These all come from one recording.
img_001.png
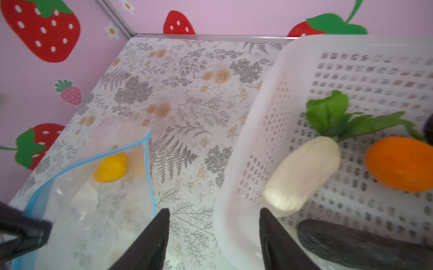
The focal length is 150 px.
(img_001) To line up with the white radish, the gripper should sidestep right.
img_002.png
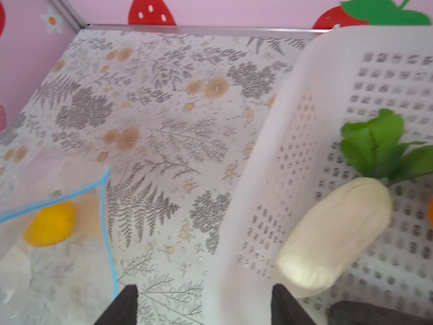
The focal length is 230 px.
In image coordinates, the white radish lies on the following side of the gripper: right.
